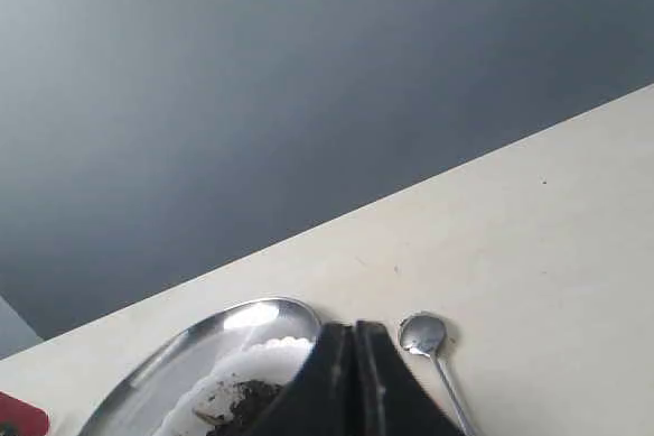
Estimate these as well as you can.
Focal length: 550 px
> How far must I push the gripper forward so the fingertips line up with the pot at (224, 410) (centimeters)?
20.5
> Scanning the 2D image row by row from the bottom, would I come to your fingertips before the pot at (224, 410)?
No
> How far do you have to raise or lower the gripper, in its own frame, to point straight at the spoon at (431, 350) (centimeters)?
17.2 down
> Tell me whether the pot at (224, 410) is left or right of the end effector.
left
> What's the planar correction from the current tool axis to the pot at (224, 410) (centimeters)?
8.7 left; 18.3 down
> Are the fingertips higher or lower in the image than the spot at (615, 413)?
Higher
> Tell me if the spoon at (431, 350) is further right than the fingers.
Yes
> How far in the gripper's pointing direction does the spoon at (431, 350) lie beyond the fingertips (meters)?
0.258
